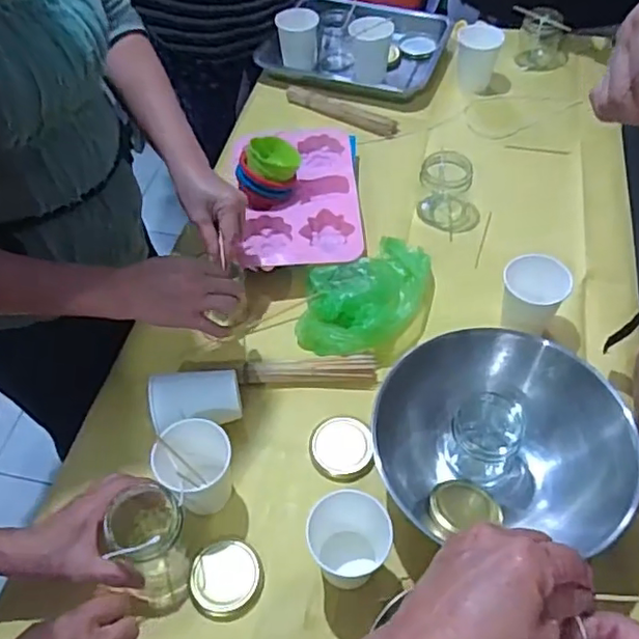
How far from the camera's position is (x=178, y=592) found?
597mm

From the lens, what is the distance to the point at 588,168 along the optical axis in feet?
2.980

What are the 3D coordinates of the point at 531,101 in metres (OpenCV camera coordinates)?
(0.337, -0.347, 0.995)

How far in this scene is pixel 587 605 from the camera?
355 mm

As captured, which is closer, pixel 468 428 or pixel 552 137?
pixel 468 428

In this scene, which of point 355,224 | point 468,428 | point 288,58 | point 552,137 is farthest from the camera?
point 288,58

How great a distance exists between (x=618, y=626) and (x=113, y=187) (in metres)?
0.630

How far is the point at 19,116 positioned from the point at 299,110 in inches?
20.68

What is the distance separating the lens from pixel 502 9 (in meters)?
1.115

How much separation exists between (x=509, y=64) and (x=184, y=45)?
0.579 metres

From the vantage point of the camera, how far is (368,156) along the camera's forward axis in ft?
3.101

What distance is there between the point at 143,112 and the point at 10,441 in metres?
1.030

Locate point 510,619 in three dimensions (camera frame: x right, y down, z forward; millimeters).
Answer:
(94, 148, 309)

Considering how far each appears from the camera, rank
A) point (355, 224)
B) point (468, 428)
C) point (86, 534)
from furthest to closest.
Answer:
point (355, 224) > point (468, 428) > point (86, 534)

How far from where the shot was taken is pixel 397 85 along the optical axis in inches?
42.21

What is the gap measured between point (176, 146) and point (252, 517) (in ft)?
1.365

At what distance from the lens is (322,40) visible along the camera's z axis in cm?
105.9

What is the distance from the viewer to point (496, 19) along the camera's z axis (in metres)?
1.141

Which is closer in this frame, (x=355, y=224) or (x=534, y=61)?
(x=355, y=224)

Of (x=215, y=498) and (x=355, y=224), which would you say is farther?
(x=355, y=224)

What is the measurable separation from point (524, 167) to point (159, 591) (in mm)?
733

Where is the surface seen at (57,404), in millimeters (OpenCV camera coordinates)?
(-414, 134, 991)

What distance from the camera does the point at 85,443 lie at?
0.702 metres
